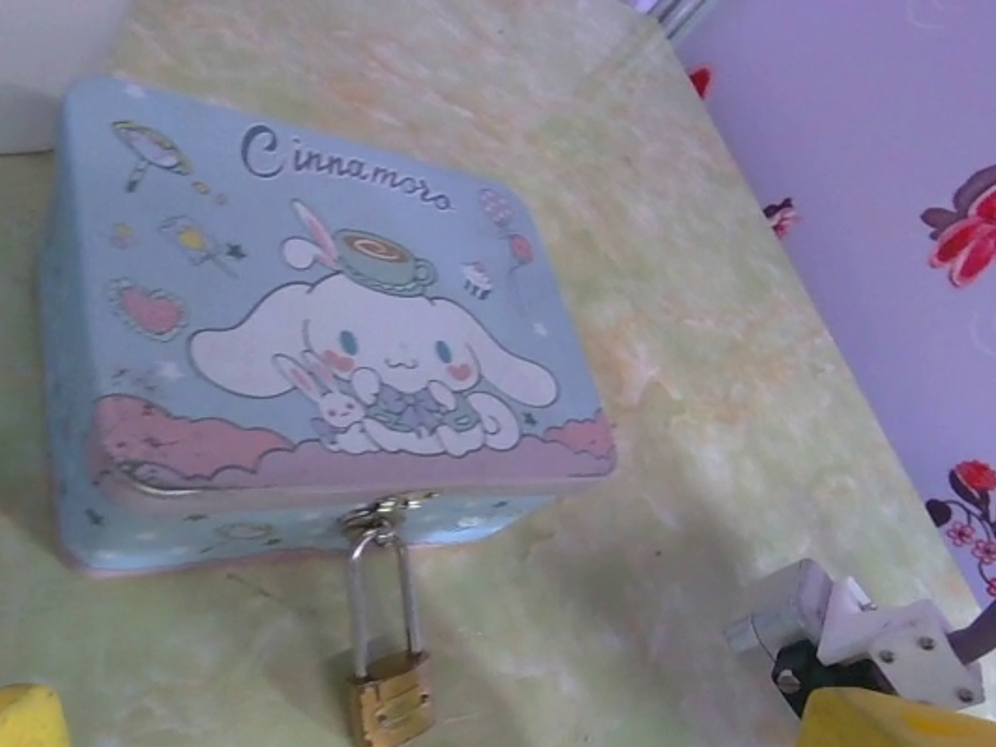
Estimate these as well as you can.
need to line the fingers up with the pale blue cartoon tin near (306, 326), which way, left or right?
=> left
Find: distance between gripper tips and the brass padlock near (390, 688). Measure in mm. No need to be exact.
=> 148 millimetres
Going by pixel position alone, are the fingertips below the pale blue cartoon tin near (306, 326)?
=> yes
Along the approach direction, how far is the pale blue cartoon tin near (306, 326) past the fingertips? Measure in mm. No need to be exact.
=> 131 millimetres
